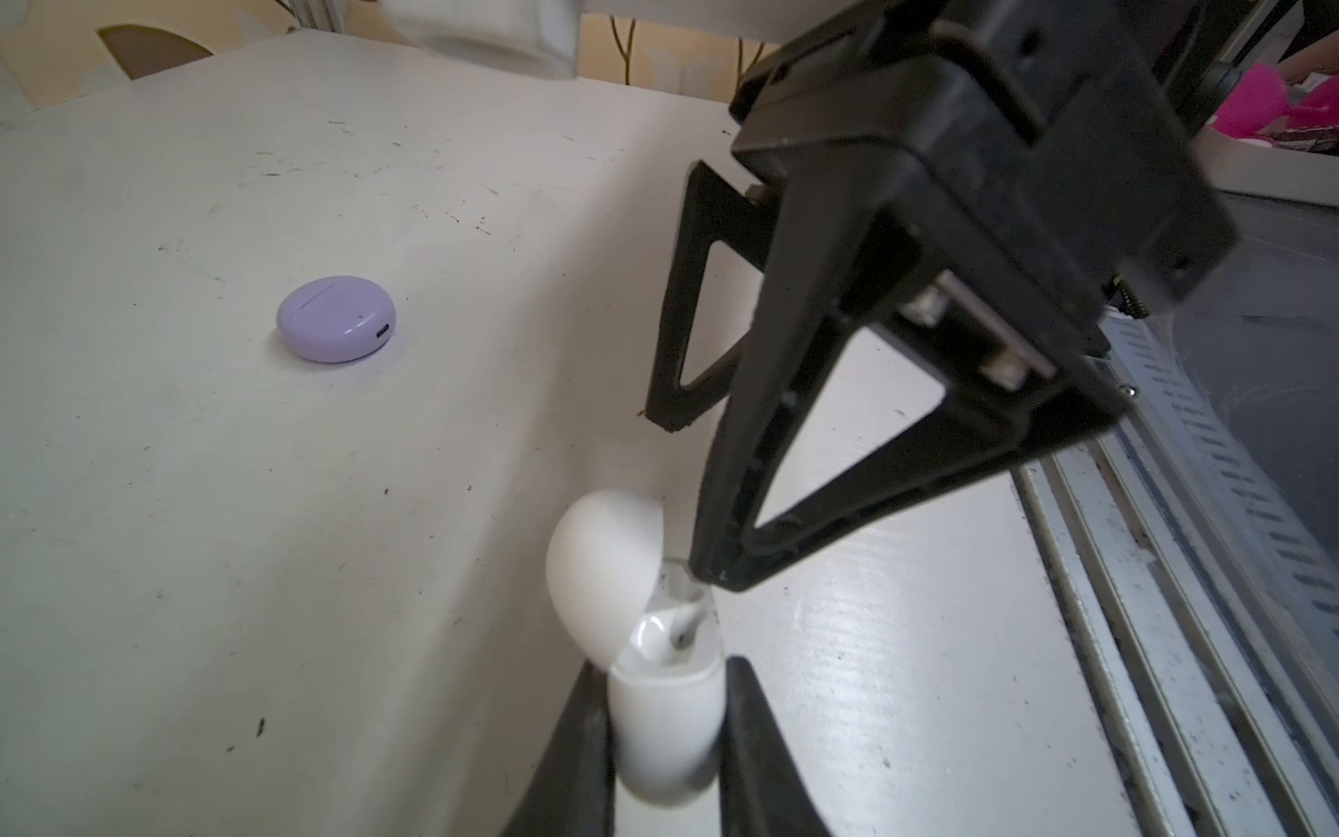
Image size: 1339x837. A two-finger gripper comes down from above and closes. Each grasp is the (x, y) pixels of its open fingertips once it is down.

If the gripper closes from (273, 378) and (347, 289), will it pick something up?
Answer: Yes

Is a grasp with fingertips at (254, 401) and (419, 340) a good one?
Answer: No

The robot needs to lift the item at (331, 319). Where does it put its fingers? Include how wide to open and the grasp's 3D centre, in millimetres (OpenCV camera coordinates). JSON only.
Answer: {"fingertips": [[262, 357], [416, 307]], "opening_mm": 71, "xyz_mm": [-165, -41, 237]}

